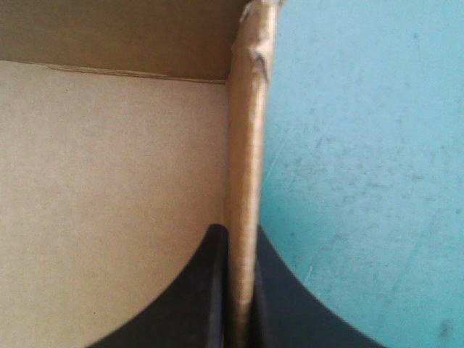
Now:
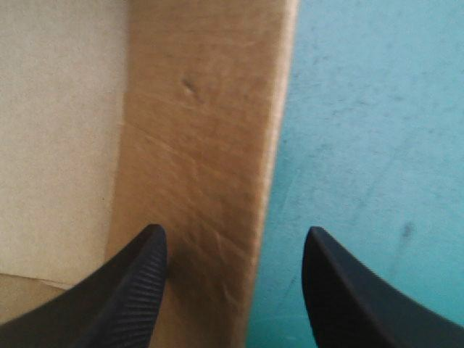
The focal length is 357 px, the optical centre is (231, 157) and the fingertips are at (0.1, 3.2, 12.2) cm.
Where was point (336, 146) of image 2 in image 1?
[351, 235]
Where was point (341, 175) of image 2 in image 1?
[360, 269]
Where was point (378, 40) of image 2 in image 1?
[386, 116]
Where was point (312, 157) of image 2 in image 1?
[326, 251]
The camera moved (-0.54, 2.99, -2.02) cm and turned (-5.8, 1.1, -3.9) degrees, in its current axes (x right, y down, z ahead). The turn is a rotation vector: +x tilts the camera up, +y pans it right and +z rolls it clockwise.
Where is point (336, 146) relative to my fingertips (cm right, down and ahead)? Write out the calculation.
In image 1: (351, 235)
Lens distortion: small
With the camera's turn undone = (351, 235) rotated by (5.8, -1.1, 3.9) degrees = (337, 205)
Parallax in y = 205 − 146 = 59 px
Pixels from centre = 205 − 157 = 48 px
Depth = (focal length × move down − pixels from centre × move ahead) ÷ parallax = (357 × 2.99 − 48 × (-2.02)) ÷ 59 = (1067.43 − (-96.96)) ÷ 59 = 1164.39 ÷ 59 = 19.7 cm
Right of the camera = (x − centre x) × depth ÷ focal length = (336 − 231) × 19.7 ÷ 357 = 5.8 cm
Down from the camera = (y − centre y) × depth ÷ focal length = (146 − 157) × 19.7 ÷ 357 = -0.6 cm
From the fingertips = (right, down, depth) − fingertips = (5.8, -0.6, 19.7) − (0.1, 3.2, 12.2) = (5.7, -3.8, 7.5) cm
Between the fingers? no
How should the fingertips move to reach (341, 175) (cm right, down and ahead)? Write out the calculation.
In image 1: (360, 269)
Lens distortion: small
With the camera's turn undone = (360, 269) rotated by (5.8, -1.1, 3.9) degrees = (343, 238)
Parallax in y = 238 − 175 = 63 px
Pixels from centre = 238 − 157 = 81 px
Depth = (focal length × move down − pixels from centre × move ahead) ÷ parallax = (357 × 2.99 − 81 × (-2.02)) ÷ 63 = (1067.43 − (-163.62)) ÷ 63 = 1231.05 ÷ 63 = 19.5 cm
Right of the camera = (x − centre x) × depth ÷ focal length = (341 − 231) × 19.5 ÷ 357 = 6.0 cm
Down from the camera = (y − centre y) × depth ÷ focal length = (175 − 157) × 19.5 ÷ 357 = 1.0 cm
From the fingertips = (right, down, depth) − fingertips = (6.0, 1.0, 19.5) − (0.1, 3.2, 12.2) = (5.9, -2.2, 7.3) cm
Between the fingers? no
